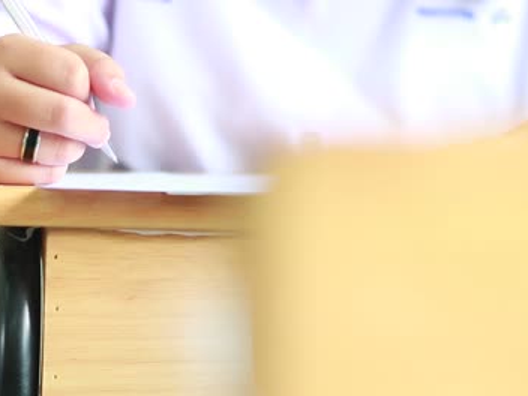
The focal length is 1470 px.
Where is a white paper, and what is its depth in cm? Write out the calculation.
Location: (164, 182)
Edges: (44, 185), (266, 185)
Size in the image = 266 - 44 = 222 px
Actual size ≈ 12.5 cm
Depth = focal length · actual size / size in the image = 1470 · 12.5 / 222 = 82.8 cm
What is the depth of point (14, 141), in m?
0.989
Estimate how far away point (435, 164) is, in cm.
58.6
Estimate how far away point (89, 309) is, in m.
0.905
